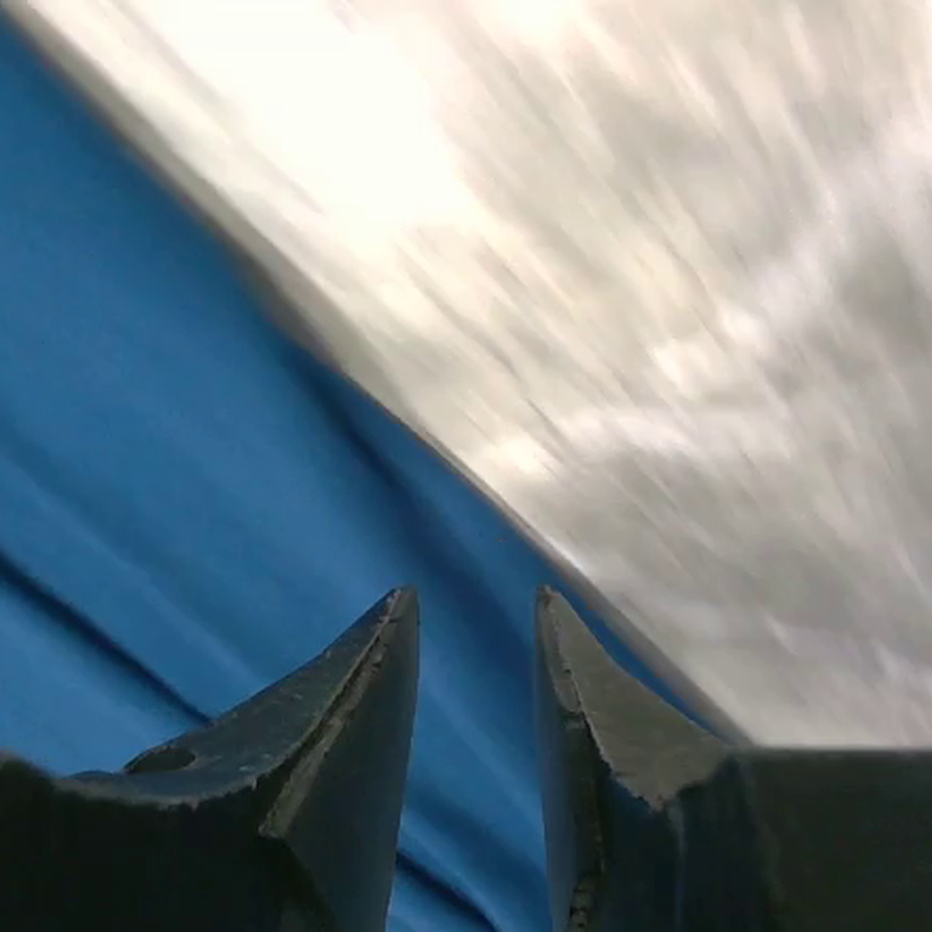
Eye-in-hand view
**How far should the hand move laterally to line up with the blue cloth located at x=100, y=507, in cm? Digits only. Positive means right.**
-9.5

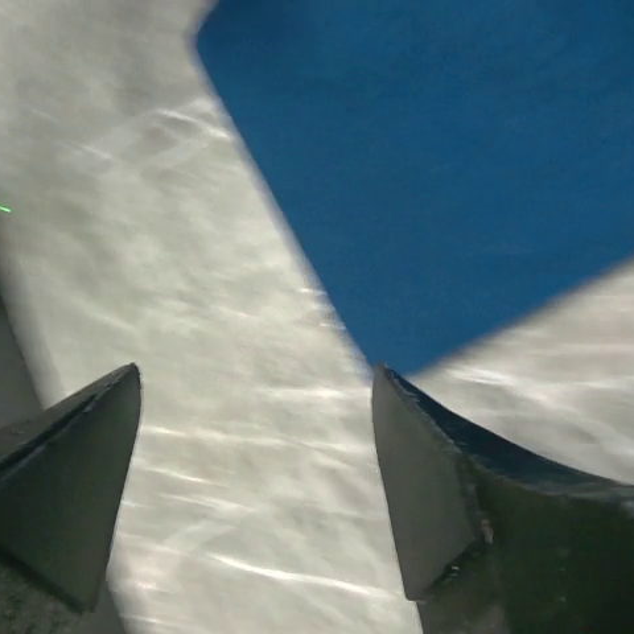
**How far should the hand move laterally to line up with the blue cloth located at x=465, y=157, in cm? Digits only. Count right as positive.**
8.7

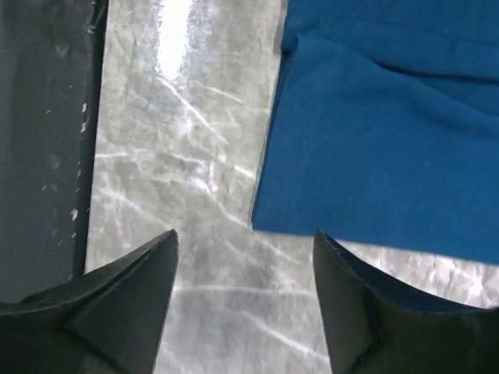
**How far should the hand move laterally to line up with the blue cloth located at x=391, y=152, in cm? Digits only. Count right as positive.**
8.6

